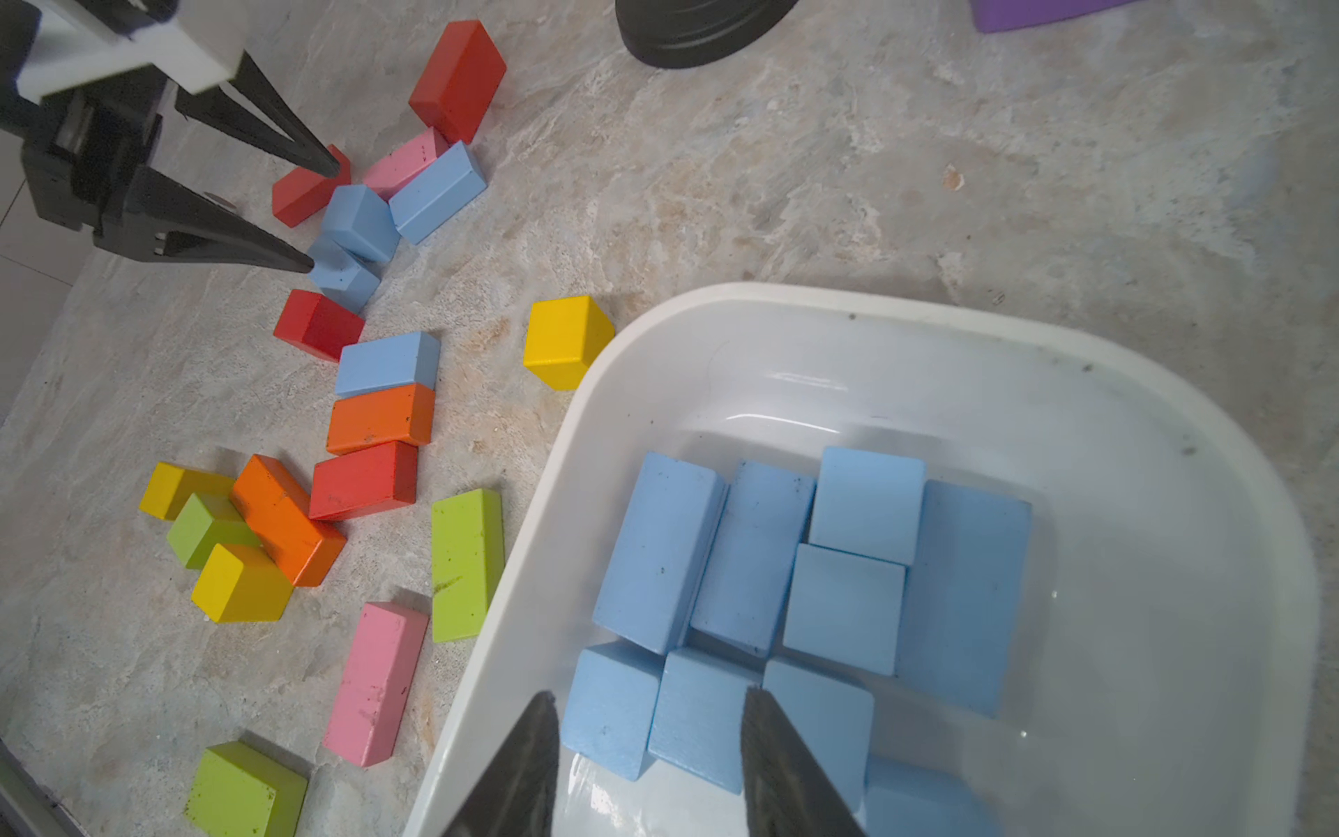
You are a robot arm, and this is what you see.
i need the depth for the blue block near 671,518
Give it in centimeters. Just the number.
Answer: 16.6
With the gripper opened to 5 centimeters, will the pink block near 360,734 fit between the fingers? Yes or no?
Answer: yes
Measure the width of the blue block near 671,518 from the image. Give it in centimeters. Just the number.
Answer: 3.2
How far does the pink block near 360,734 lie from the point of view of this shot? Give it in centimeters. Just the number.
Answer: 21.2
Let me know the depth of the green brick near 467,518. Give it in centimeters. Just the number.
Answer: 22.1
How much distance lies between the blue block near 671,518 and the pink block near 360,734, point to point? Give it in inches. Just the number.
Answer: 6.9
